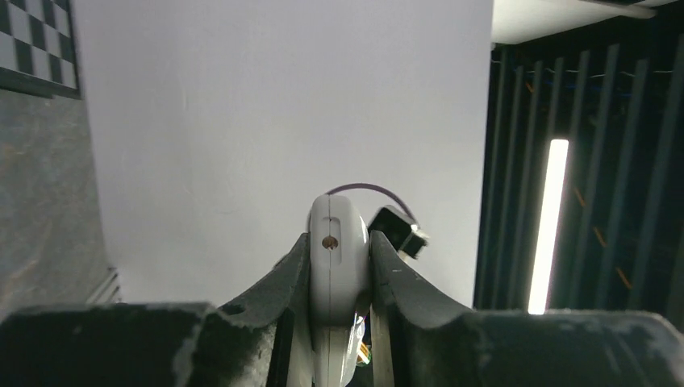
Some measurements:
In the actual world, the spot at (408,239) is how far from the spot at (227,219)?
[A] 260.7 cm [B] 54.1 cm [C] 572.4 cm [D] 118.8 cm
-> B
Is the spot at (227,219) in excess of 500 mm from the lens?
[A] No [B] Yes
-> B
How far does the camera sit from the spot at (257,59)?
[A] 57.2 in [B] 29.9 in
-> B
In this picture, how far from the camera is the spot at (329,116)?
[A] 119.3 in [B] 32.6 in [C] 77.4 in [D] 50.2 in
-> B
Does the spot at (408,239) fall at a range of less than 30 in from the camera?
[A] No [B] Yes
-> B
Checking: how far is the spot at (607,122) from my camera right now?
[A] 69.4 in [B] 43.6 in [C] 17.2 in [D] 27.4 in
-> A
